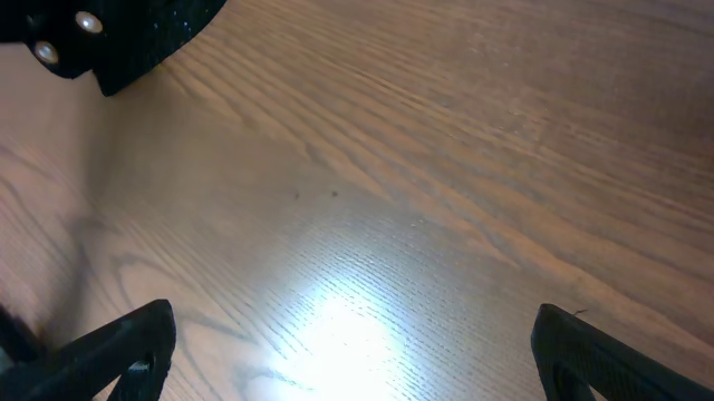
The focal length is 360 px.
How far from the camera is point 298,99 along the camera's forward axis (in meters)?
0.348

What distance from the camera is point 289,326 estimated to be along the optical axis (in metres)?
0.336

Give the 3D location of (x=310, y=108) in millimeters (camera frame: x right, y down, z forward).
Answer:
(-41, -85, 342)

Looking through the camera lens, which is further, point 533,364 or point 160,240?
point 160,240

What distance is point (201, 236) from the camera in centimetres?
38.0

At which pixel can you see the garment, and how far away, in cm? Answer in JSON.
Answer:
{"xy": [123, 32], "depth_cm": 42.6}

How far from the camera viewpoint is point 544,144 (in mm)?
269

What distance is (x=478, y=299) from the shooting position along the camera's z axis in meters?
0.279

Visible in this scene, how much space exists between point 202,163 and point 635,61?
1.273ft

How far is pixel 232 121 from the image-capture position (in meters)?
0.375

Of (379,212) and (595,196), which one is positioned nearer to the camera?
(595,196)

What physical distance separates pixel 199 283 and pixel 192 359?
0.260 ft

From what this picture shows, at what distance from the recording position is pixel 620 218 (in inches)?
9.78

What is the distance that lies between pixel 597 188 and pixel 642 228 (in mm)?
38

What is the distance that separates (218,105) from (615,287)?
386 mm

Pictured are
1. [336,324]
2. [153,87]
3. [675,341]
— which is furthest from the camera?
[153,87]

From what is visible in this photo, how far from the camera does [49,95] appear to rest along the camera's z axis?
1.610ft

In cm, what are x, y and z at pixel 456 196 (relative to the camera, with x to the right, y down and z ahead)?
(8.2, -0.2, 28.9)
